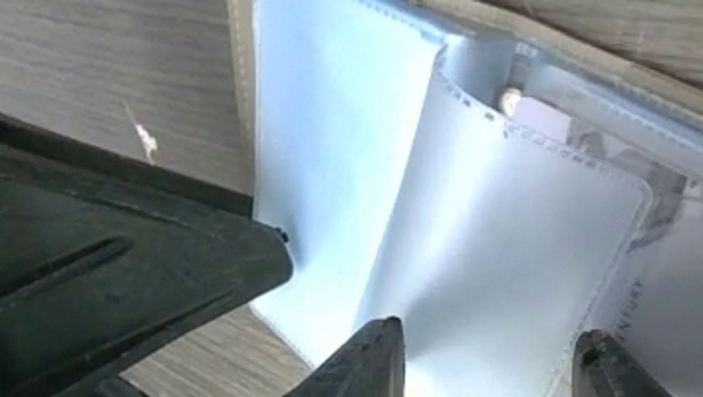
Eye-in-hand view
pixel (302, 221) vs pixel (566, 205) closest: pixel (566, 205)
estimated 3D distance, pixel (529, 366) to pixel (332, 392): 6 centimetres
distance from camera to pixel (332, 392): 11 centimetres
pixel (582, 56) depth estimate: 14 centimetres
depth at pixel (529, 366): 15 centimetres
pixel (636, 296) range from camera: 13 centimetres
